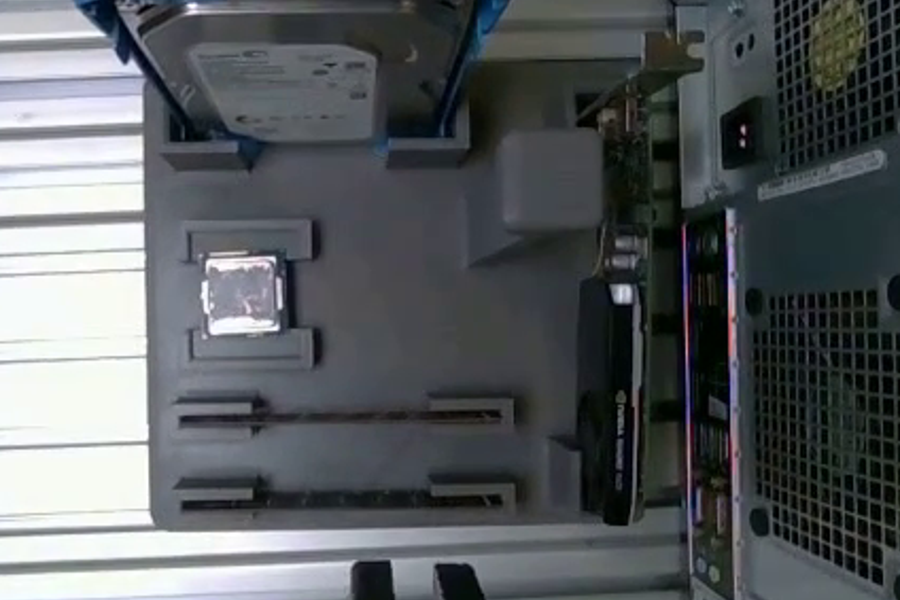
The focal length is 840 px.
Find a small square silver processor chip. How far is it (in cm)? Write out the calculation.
Location: (243, 285)
Endpoints: (202, 295), (283, 295)
Size in pixels = 283 − 202 = 81 px
Real size ≈ 3.4 cm
Depth = focal length × real size / size in pixels = 840 × 3.4 / 81 = 35.3 cm
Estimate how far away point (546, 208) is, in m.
0.236
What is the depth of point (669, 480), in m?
0.380
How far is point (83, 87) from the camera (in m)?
0.378
